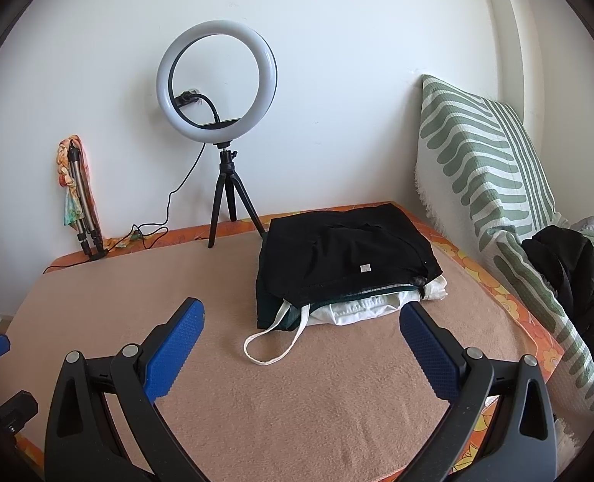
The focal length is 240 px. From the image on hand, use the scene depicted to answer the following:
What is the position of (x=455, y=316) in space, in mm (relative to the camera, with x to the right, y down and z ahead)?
(247, 120, 295)

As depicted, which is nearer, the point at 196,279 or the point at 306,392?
the point at 306,392

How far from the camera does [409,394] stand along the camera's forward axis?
0.208 m

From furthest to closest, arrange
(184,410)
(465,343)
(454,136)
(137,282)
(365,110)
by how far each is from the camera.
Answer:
(365,110) → (454,136) → (137,282) → (465,343) → (184,410)

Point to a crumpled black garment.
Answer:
(563, 261)

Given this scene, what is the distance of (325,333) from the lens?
30.3 cm

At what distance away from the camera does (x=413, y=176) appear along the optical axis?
2.237ft

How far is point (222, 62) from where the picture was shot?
402 mm

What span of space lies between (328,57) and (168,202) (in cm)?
55.1

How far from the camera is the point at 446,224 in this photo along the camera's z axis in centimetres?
53.7

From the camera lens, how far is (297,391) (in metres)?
0.234

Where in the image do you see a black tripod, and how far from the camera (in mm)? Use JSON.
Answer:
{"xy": [228, 171], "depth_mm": 461}

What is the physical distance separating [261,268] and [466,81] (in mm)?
898

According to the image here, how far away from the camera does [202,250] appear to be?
0.491 m

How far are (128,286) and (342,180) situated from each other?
0.594m

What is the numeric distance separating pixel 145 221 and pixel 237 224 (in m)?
0.267

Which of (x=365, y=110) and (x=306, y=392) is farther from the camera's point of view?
(x=365, y=110)

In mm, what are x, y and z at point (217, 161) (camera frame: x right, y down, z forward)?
(-192, -191, 525)

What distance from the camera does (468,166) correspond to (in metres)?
0.443
